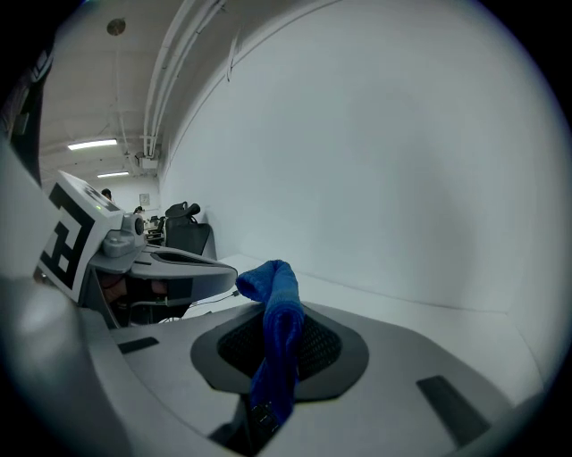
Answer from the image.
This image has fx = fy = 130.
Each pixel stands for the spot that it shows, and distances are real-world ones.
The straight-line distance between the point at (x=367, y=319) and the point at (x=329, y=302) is 30.6cm.
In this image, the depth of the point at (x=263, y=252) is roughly 63.7cm.
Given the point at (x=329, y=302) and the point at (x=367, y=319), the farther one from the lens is the point at (x=329, y=302).
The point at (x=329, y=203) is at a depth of 39.7cm.
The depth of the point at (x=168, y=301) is 8.3cm.
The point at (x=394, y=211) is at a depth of 28.4cm.
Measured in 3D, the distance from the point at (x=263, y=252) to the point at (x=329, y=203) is 38.5cm.
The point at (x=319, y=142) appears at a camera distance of 36.8cm.
